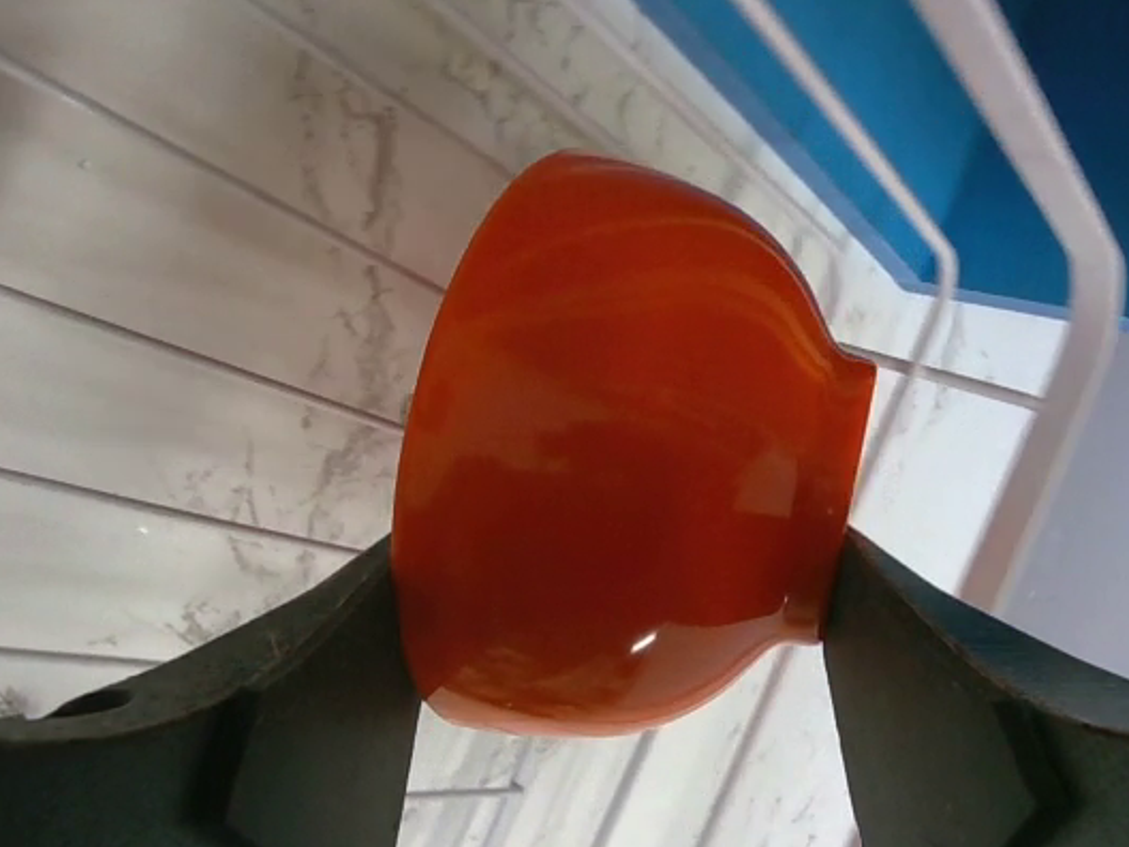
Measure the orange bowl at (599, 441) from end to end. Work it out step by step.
Real span: about 8.5 cm
Edges: (569, 734), (690, 187)
Span in the image = sqrt((690 - 569)^2 + (734 - 187)^2) = 560 px
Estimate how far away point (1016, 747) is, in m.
0.069
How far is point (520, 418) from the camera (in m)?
0.109
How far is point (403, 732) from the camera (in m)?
0.121
